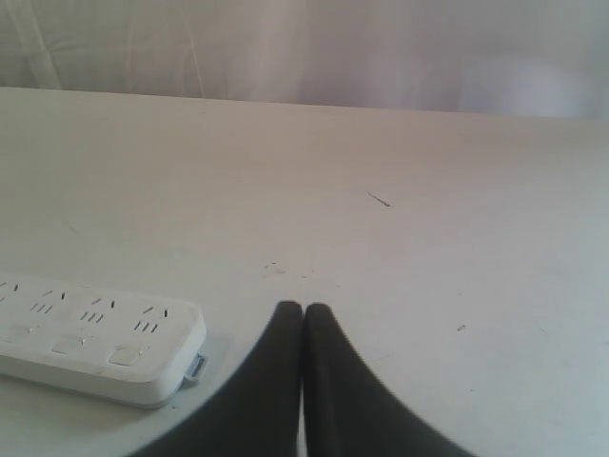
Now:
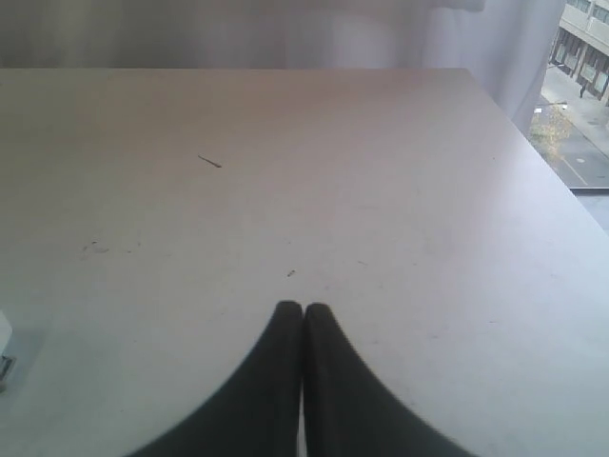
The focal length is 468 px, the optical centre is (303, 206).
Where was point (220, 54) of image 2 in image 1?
[393, 95]
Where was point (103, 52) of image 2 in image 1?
[287, 89]
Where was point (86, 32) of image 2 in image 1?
[275, 71]
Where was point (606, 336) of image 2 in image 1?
out of view
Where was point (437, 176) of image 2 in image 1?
out of view
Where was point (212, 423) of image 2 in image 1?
on the gripper
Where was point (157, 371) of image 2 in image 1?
hidden
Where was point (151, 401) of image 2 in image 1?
hidden
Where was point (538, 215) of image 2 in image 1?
out of view
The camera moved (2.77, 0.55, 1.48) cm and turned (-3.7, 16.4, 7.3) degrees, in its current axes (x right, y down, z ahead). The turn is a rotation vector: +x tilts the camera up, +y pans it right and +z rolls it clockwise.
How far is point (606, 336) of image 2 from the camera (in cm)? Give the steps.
Match in image 1: out of view, so can't triangulate
Estimated depth ≈ 27.8 cm
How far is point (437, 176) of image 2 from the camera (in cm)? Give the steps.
Match in image 1: out of view, so can't triangulate
Estimated depth ≈ 42.1 cm
